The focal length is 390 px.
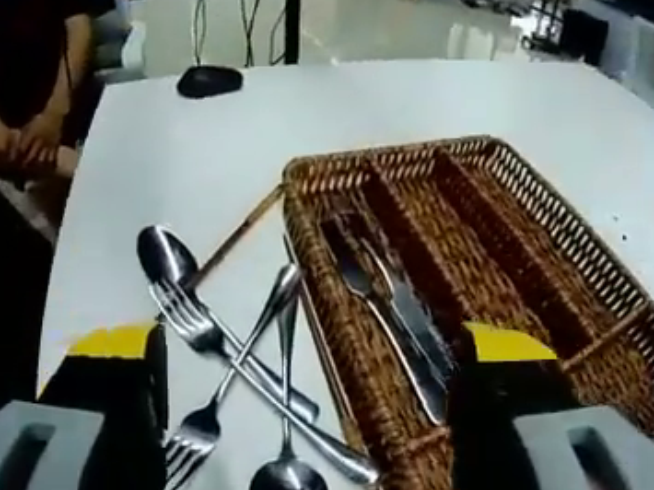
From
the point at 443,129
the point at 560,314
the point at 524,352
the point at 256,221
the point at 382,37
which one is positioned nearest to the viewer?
the point at 524,352

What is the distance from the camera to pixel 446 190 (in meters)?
0.391

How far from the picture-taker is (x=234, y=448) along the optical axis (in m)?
0.216

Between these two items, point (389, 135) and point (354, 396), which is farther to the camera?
point (389, 135)

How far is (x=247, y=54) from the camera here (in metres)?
2.663

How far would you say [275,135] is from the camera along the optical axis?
1.514 ft

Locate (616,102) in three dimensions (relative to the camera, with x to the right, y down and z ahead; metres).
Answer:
(0.676, -0.278, 0.672)

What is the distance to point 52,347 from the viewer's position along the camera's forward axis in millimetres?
230

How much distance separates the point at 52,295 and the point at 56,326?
0.105ft

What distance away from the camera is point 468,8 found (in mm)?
4397

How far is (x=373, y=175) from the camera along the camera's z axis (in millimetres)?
362

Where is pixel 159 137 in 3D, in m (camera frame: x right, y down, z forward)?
(-0.206, -0.125, 0.432)

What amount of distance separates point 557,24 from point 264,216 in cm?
518.9

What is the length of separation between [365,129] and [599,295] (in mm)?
348

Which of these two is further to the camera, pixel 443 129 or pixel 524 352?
pixel 443 129

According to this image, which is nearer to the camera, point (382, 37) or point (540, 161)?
point (540, 161)

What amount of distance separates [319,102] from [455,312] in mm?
380

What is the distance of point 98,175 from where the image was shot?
1.224 feet

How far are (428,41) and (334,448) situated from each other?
12.068 ft

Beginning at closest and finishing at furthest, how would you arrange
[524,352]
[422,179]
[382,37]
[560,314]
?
[524,352] → [560,314] → [422,179] → [382,37]

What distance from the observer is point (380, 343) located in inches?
10.96

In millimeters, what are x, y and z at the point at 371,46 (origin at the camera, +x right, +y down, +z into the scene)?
(385, -1612, 2899)

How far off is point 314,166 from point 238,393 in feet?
0.681
